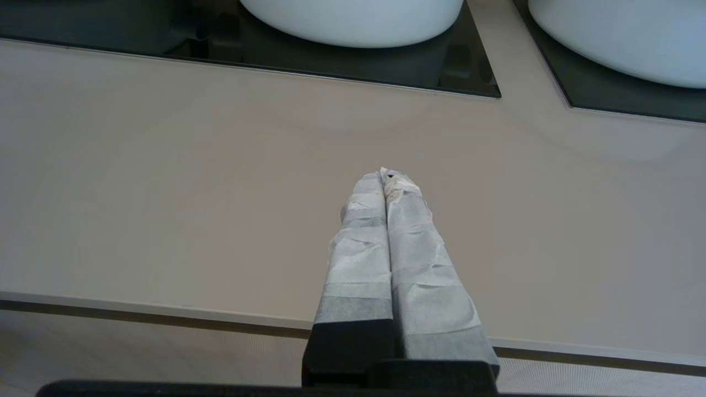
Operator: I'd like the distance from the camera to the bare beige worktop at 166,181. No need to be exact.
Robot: Close to 30 centimetres.
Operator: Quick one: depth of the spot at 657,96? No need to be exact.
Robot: I'd say 43 centimetres.
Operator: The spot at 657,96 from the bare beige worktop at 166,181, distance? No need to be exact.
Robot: It's about 56 centimetres.
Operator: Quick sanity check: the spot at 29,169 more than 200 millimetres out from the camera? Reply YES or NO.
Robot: YES
